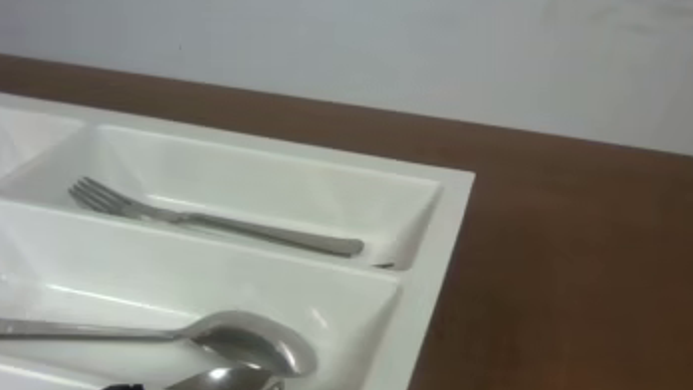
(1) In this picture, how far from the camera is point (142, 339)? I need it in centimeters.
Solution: 35.9 cm
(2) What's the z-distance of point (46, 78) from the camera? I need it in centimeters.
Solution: 68.1 cm
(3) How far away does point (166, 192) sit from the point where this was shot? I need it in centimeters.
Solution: 47.7 cm
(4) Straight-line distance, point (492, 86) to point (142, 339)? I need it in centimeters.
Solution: 38.9 cm
